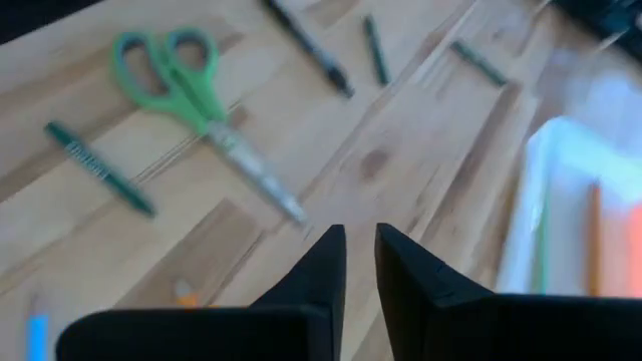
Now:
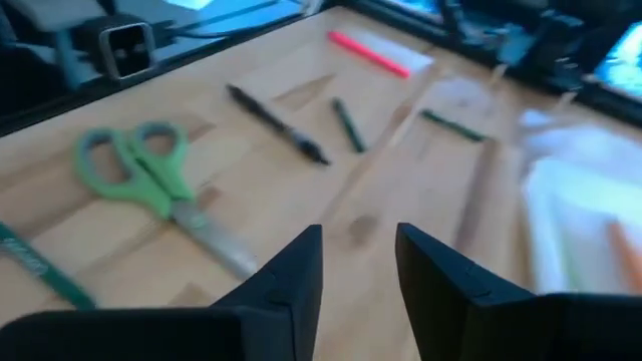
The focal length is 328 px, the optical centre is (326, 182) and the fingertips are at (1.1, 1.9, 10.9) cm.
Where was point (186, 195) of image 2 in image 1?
[219, 115]
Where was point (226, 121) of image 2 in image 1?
[255, 31]
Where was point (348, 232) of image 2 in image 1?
[362, 164]
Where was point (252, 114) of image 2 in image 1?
[281, 26]
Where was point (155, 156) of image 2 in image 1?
[189, 71]
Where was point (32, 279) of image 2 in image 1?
[95, 181]
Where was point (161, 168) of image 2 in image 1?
[194, 85]
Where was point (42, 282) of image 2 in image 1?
[105, 185]
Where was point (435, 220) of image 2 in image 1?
[440, 162]
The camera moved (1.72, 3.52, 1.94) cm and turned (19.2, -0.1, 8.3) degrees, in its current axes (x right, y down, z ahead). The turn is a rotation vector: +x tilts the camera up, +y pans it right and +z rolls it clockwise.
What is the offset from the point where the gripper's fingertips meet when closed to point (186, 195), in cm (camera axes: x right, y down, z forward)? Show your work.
In image 1: (219, 115)
Lens distortion: small
Corrected for the turn = (219, 115) rotated by (-19.2, 0.1, -8.3) degrees = (220, 242)
Parallax in y = 242 - 195 = 47 px
Pixels from centre = 242 - 182 = 60 px
Depth = (focal length · move down - pixels from centre · move ahead) / parallax = (328 · 3.52 - 60 · 1.94) / 47 = (1154.56 - 116.4) / 47 = 1038.16 / 47 = 22.1 cm
Right of the camera = (x - centre x) · depth / focal length = (186 - 326) · 22.1 / 328 = -9.4 cm
Down from the camera = (y - centre y) · depth / focal length = (195 - 182) · 22.1 / 328 = 0.9 cm
From the fingertips = (right, down, depth) - fingertips = (-9.4, 0.9, 22.1) - (1.1, 1.9, 10.9) = (-10.5, -1.0, 11.2) cm
Between the fingers? no
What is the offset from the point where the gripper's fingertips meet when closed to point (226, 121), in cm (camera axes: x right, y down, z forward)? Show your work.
In image 1: (255, 31)
Lens distortion: small
Corrected for the turn = (255, 31) rotated by (-19.2, 0.1, -8.3) degrees = (250, 160)
Parallax in y = 160 - 121 = 39 px
Pixels from centre = 160 - 182 = -22 px
Depth = (focal length · move down - pixels from centre · move ahead) / parallax = (328 · 3.52 - (-22) · 1.94) / 39 = (1154.56 - (-42.68)) / 39 = 1197.24 / 39 = 30.7 cm
Right of the camera = (x - centre x) · depth / focal length = (226 - 326) · 30.7 / 328 = -9.4 cm
Down from the camera = (y - centre y) · depth / focal length = (121 - 182) · 30.7 / 328 = -5.7 cm
From the fingertips = (right, down, depth) - fingertips = (-9.4, -5.7, 30.7) - (1.1, 1.9, 10.9) = (-10.5, -7.6, 19.8) cm
Between the fingers? no
